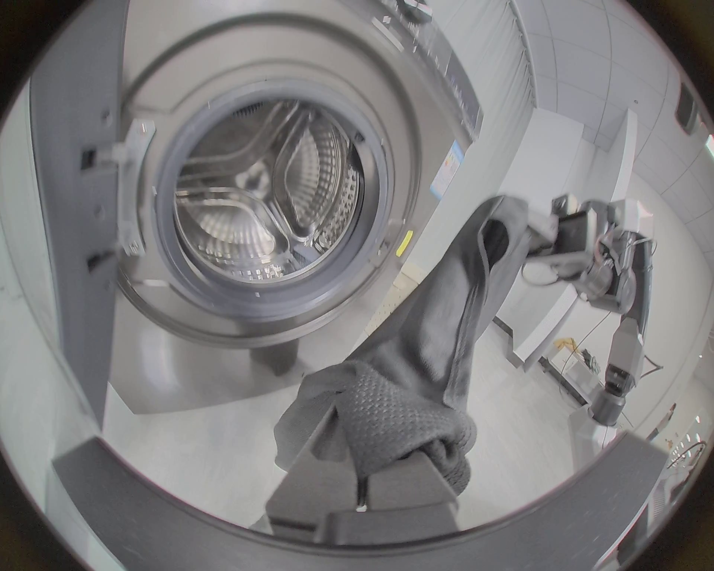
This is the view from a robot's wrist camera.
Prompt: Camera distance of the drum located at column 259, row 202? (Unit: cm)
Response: 45.1 centimeters

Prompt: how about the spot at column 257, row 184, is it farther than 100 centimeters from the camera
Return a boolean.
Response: false

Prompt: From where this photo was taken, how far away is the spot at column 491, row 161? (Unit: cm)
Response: 142.5 centimeters

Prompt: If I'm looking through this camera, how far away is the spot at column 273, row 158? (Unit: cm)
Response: 39.7 centimeters

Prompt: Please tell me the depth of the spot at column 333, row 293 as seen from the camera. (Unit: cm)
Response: 37.4 centimeters

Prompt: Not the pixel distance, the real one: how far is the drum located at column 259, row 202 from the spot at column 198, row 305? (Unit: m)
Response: 0.340 meters

